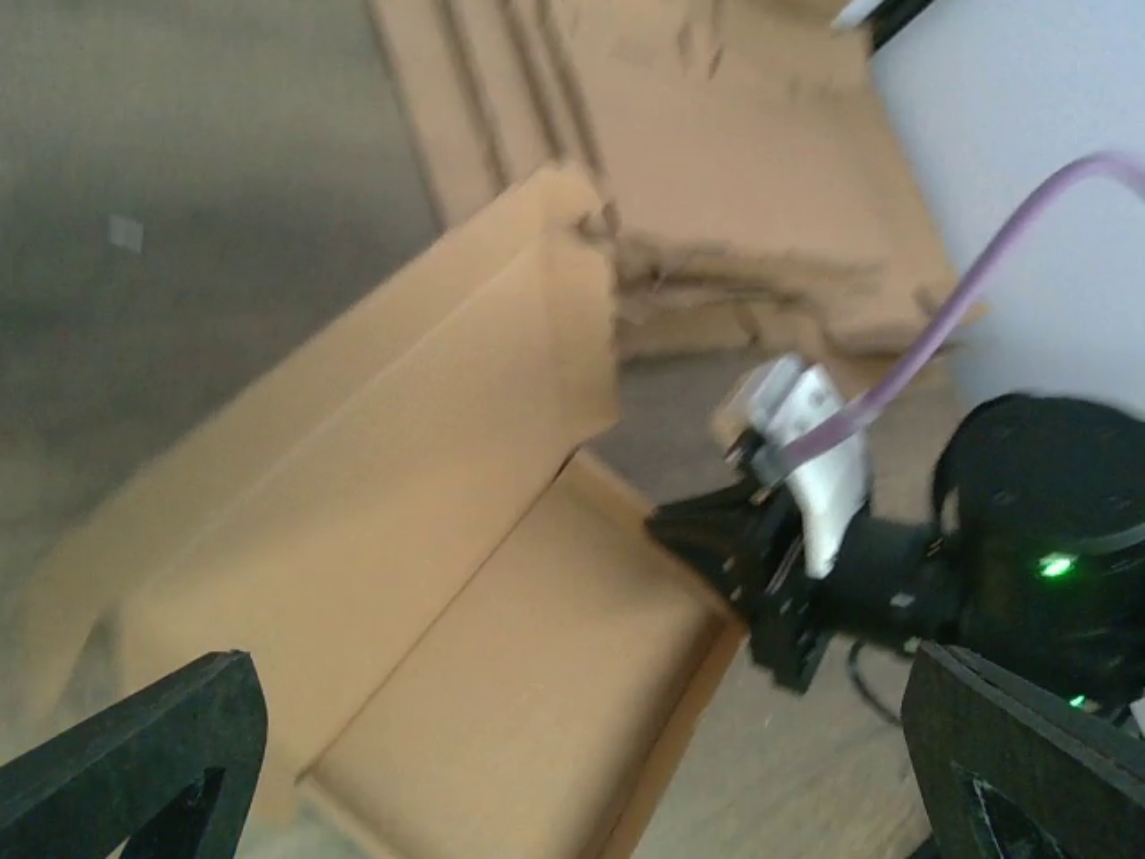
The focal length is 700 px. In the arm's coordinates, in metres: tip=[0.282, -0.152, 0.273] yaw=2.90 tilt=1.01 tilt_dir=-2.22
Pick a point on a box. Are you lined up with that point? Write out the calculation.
Box: at (491, 670)
Spot straight below the gripper: (274, 747)
Offset right in the image ~ 0.100 m
Offset up in the image ~ 0.038 m
Image right, in the arm's axes = (cos(yaw), sin(yaw)) = (cos(2.90), sin(2.90)) = (-0.971, 0.239)
Image up, in the arm's axes = (-sin(yaw), cos(yaw)) = (-0.239, -0.971)
Move = offset right * image right + offset up * image up = 0.100 * (-0.971, 0.239) + 0.038 * (-0.239, -0.971) = (-0.106, -0.013) m
Target = tip + move = (0.282, -0.152) + (-0.106, -0.013) = (0.176, -0.165) m
Distance to move = sqrt((-0.106)**2 + (-0.013)**2) = 0.107 m
Lined up (within 0.02 m)? 0.107 >= 0.02, so no
